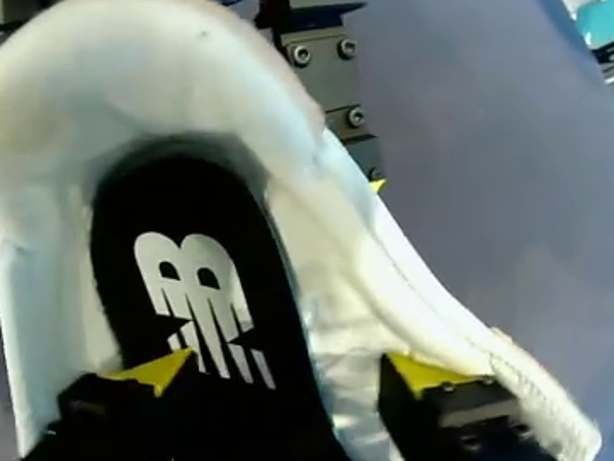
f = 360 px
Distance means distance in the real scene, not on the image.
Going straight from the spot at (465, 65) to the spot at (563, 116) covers 10.5 centimetres.
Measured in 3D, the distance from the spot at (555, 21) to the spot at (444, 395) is 35.2 centimetres.
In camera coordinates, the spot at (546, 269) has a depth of 19.2 centimetres.
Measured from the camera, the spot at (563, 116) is 21.5 centimetres away.
